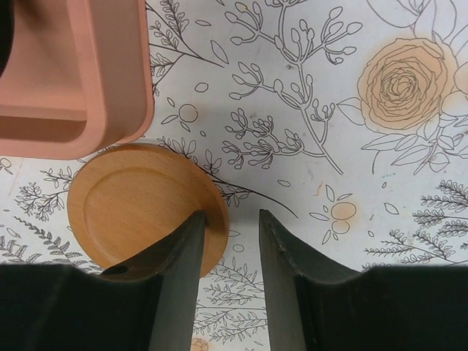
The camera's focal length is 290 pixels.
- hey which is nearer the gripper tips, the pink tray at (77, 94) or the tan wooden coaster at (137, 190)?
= tan wooden coaster
